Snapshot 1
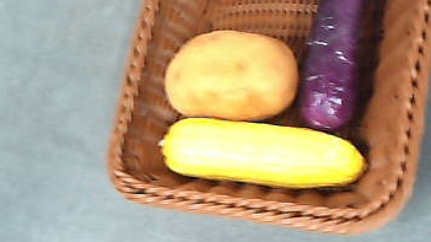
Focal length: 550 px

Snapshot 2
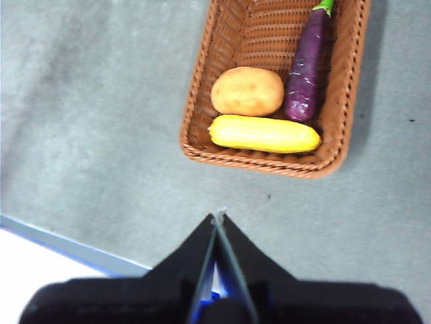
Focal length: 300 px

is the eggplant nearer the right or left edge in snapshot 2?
right
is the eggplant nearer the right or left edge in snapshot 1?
right
